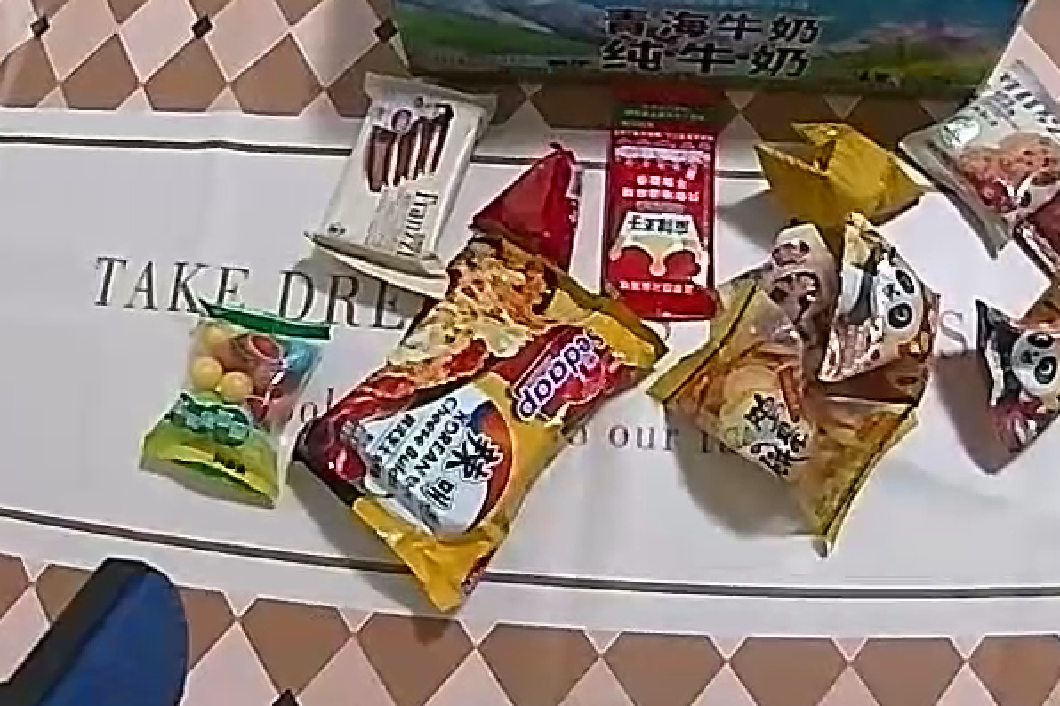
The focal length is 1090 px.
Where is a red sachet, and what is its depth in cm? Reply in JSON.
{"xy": [666, 198], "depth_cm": 57.9}
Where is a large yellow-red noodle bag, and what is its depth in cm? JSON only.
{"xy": [470, 420], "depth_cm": 49.7}
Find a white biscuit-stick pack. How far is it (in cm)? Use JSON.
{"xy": [408, 180], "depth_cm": 55.7}
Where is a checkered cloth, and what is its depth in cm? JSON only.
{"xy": [550, 696], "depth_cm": 47.9}
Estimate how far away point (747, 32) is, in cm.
55.4
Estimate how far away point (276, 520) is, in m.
0.505
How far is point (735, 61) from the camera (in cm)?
58.4
